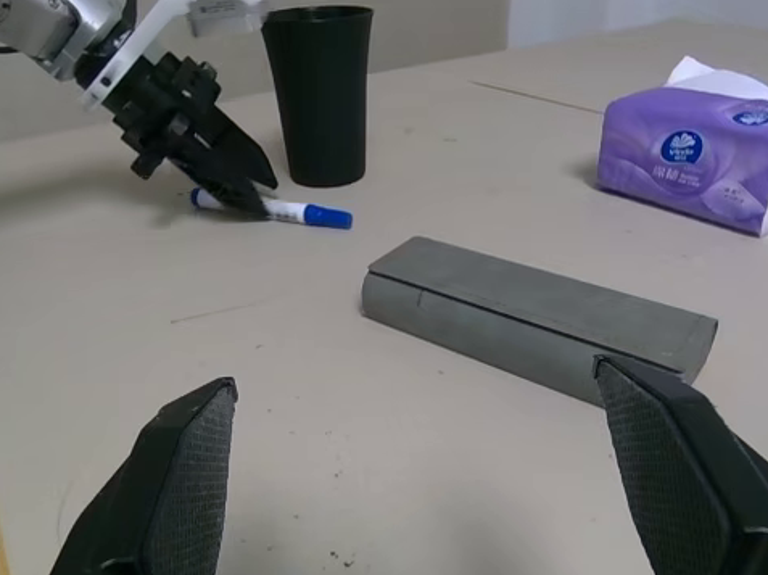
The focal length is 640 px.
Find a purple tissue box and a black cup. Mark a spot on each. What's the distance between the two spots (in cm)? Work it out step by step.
Purple tissue box: at (736, 163), depth ≈ 38.3 cm
Black cup: at (317, 47), depth ≈ 44.1 cm
Gap across the image ≈ 27.8 cm
Depth gap = 44.1 - 38.3 = 5.8 cm
Total distance = √(gap across the image² + depth gap²) = √(27.8² + 5.8²) = 28.4 cm
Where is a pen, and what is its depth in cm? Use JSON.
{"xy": [303, 213], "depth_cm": 43.5}
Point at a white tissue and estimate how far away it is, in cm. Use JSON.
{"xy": [696, 76], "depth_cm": 44.5}
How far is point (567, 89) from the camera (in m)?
0.717
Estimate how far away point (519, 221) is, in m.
0.429
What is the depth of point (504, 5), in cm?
135.7
